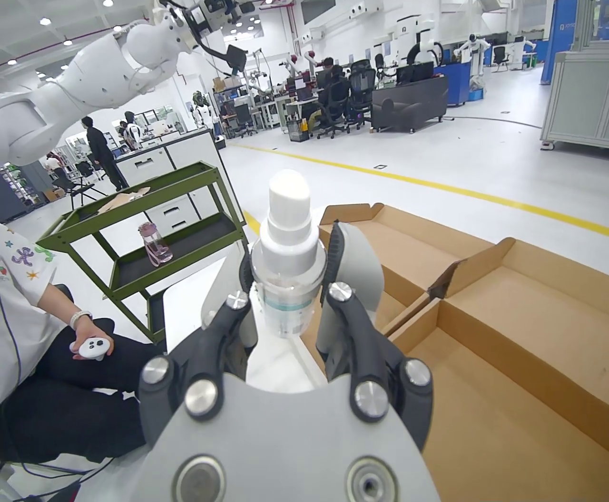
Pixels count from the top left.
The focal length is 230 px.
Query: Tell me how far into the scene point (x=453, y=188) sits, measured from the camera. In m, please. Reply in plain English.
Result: From where the picture was taken, point (x=453, y=188) is about 1.7 m away.
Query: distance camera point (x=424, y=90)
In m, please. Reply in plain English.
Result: Relative to the camera, point (x=424, y=90) sits at a depth of 2.8 m.
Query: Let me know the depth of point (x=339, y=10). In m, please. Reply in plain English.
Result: The distance from the camera to point (x=339, y=10) comes out to 5.1 m.
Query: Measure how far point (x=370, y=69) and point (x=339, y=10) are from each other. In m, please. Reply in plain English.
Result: The estimated distance from point (x=339, y=10) to point (x=370, y=69) is 3.2 m.
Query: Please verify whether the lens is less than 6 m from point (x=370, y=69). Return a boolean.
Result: true
